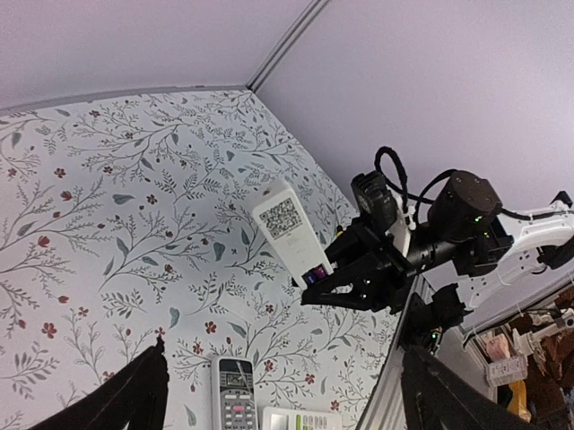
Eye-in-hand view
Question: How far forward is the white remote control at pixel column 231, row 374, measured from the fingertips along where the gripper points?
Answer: 14.8 cm

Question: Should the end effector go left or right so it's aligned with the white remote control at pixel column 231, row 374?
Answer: left

